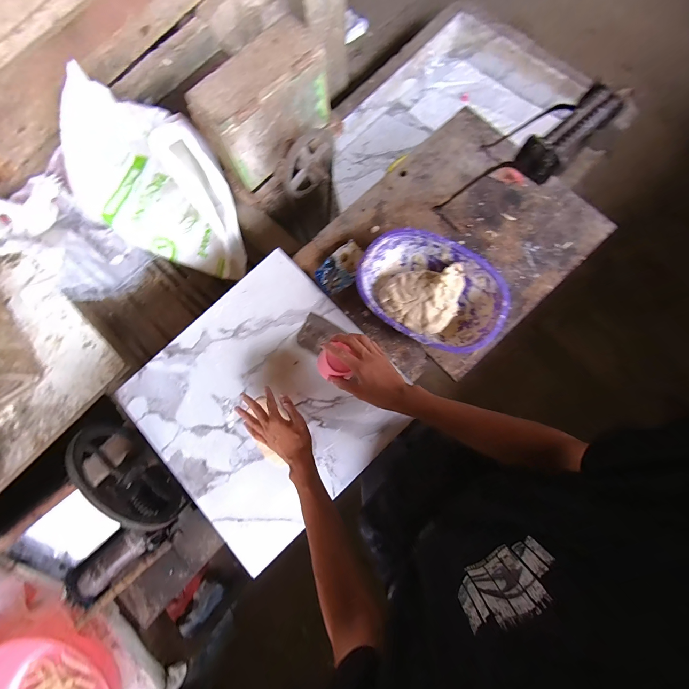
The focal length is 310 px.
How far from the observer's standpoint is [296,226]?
1.158 meters

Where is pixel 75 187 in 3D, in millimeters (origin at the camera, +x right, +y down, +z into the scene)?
(-886, -517, 1020)

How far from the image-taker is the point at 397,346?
685 millimetres

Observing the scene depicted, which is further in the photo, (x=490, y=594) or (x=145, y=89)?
(x=145, y=89)

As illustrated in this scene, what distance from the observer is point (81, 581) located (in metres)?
0.608

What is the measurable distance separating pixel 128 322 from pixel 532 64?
2377 millimetres

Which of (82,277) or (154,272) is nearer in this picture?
(82,277)

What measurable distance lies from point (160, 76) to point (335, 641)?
180.3cm

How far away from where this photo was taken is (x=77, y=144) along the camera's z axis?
39.01 inches

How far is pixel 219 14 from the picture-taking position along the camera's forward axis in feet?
4.166

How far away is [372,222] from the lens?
2.491 feet

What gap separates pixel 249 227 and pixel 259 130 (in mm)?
286

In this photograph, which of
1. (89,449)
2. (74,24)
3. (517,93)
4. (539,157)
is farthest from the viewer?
(517,93)

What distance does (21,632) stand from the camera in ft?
2.617

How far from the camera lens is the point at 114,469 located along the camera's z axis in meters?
0.635

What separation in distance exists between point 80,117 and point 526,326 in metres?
2.102

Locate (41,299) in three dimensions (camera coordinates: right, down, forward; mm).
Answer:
(-964, -144, 987)

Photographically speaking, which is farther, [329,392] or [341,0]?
[341,0]

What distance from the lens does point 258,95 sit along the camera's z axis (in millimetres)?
761

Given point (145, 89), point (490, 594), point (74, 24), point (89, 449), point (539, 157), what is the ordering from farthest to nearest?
point (145, 89), point (74, 24), point (89, 449), point (539, 157), point (490, 594)

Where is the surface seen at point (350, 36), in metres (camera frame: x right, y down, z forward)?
(0.038, -1.901, 1.907)

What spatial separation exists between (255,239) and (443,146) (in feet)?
2.088

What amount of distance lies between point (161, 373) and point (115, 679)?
802mm
